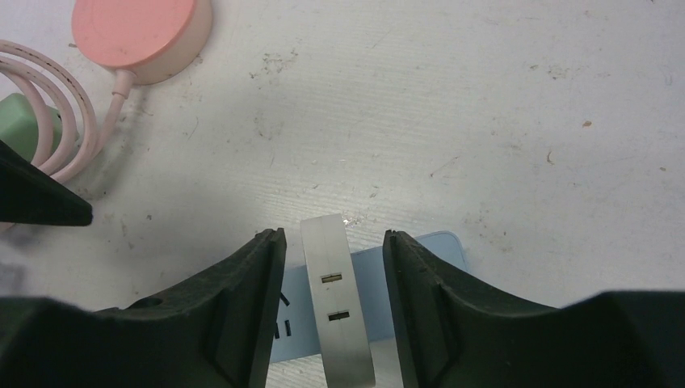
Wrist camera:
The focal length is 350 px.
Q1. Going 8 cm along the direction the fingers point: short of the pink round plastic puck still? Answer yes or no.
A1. yes

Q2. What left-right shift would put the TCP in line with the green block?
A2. left: 20.4 cm

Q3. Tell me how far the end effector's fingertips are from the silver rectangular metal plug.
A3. about 3.5 cm

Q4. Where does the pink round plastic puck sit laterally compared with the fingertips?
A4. left: 13.4 cm

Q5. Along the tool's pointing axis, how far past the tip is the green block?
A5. about 9.8 cm

